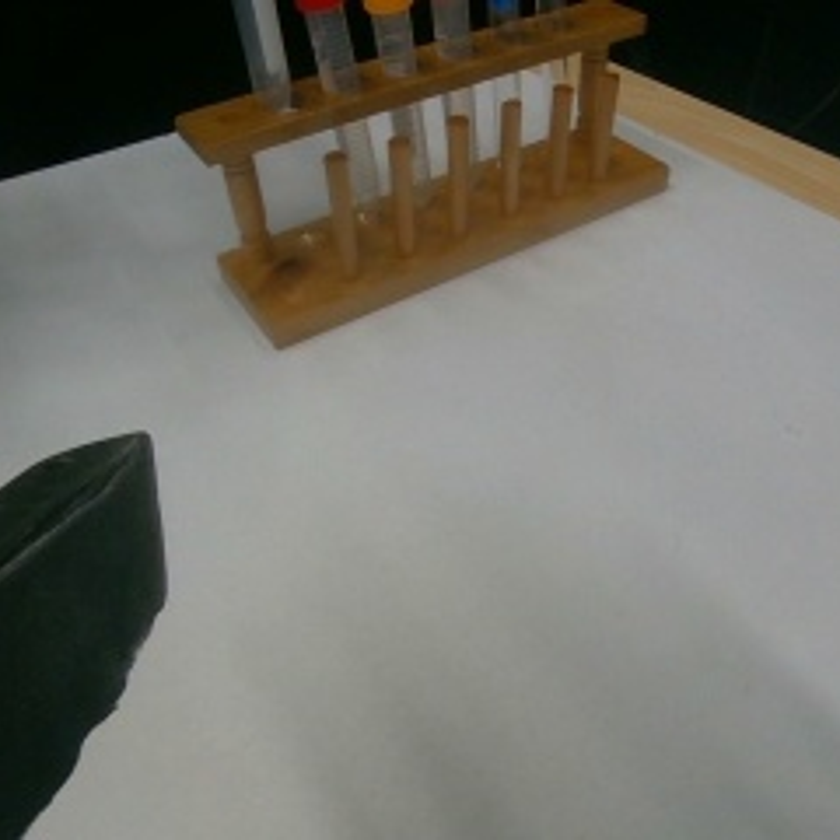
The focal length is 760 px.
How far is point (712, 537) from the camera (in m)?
0.264
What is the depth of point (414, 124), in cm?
35.4
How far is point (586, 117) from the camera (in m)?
0.410
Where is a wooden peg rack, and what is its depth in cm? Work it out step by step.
Location: (316, 271)
Edges: (238, 228), (609, 114)
Span in the image = sqrt((609 - 238)^2 + (228 - 114)^2) = 388 px
Actual span ≈ 19.8 cm
Depth = focal length * actual span / span in the image = 760 * 19.8 / 388 = 38.8 cm
